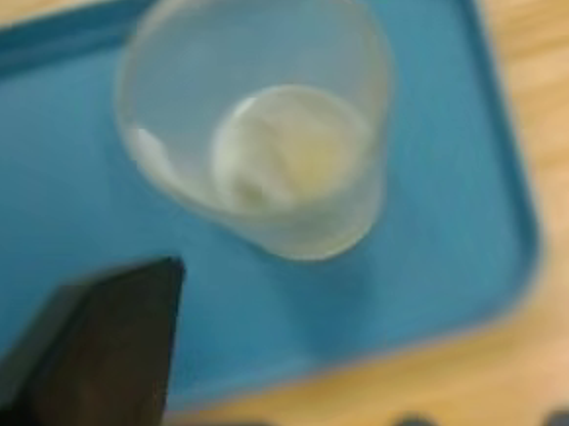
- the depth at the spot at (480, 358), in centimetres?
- 21.6 centimetres
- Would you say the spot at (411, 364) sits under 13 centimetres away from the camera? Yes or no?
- no
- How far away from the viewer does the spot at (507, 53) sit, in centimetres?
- 24.0 centimetres
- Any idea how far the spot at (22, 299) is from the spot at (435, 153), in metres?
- 0.177 metres
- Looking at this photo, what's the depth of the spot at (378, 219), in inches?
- 9.2 inches
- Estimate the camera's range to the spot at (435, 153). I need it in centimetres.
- 23.5 centimetres
